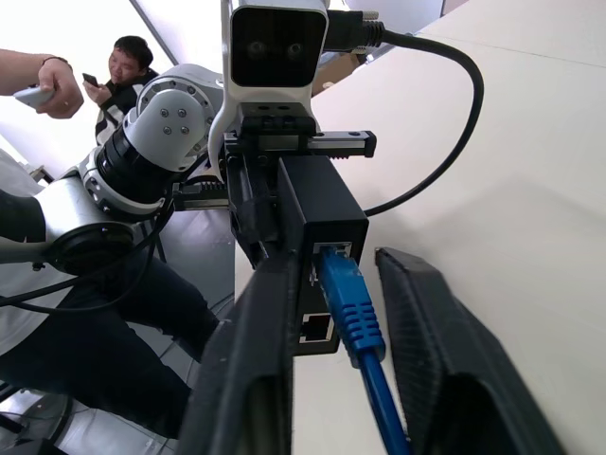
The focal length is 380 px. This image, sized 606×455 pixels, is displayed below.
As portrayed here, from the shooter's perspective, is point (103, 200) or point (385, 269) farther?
point (103, 200)

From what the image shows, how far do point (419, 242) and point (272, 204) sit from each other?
0.195 m

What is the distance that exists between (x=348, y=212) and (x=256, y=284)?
0.148 feet

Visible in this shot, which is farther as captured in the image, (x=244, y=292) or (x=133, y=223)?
(x=133, y=223)

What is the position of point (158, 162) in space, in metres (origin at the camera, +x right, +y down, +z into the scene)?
(-0.099, -0.046, 0.265)

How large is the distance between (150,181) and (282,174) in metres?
0.181

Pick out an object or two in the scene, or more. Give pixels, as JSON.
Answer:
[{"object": "bright blue Ethernet cable", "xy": [351, 312]}]

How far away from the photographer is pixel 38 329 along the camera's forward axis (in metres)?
0.648

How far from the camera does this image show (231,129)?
7.34 inches

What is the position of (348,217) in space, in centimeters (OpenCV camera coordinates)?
(1.5, -0.3, 10.8)

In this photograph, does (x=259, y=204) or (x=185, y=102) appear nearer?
(x=259, y=204)

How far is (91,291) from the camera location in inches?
27.44

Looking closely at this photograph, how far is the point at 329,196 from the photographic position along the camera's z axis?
0.117 meters

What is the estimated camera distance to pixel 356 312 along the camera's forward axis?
88mm

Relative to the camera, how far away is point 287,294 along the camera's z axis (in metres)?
0.071

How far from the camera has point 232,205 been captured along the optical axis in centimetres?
14.7

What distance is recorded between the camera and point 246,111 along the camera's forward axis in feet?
0.559

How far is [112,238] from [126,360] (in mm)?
583
